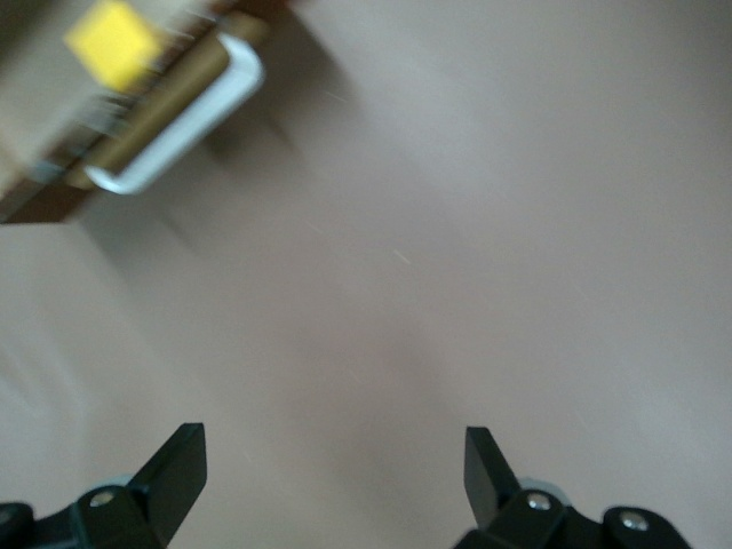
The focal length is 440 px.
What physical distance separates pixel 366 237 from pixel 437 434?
9.39 inches

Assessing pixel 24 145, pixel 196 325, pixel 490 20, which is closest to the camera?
pixel 24 145

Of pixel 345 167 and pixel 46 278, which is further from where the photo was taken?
pixel 46 278

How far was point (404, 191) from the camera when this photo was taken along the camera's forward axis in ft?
1.586

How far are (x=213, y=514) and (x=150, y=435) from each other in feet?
0.419

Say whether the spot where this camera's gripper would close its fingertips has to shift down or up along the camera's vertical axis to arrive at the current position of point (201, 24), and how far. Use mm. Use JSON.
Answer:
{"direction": "up", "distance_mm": 259}

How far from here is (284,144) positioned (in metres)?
0.496

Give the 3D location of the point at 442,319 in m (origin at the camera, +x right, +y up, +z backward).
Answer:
(0.081, -0.048, -0.492)

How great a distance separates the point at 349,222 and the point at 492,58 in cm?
22.7

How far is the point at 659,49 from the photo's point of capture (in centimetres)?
43.6

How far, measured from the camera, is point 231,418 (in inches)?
21.21

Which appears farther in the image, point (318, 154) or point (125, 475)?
point (125, 475)

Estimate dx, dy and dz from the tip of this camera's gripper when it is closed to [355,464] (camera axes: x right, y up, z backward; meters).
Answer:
(-0.006, -0.164, -0.359)

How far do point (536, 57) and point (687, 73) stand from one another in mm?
146

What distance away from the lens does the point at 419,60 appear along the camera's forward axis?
46.8 centimetres

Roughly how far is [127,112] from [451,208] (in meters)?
0.318

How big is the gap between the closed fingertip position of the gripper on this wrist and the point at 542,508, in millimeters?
81

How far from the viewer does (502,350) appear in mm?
486

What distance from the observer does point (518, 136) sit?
18.17 inches

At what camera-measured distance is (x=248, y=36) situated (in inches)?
15.33

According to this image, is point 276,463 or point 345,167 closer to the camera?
point 345,167

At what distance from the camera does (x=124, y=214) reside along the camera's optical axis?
531 millimetres

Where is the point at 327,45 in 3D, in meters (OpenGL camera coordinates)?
(-0.045, 0.251, -0.478)

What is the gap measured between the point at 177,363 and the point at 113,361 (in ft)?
0.287

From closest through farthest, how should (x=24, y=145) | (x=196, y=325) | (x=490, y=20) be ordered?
(x=24, y=145) → (x=490, y=20) → (x=196, y=325)

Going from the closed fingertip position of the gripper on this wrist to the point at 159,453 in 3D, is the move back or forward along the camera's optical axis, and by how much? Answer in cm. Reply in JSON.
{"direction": "back", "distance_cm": 3.6}

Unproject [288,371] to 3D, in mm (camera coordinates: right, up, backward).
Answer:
(-95, -112, -522)
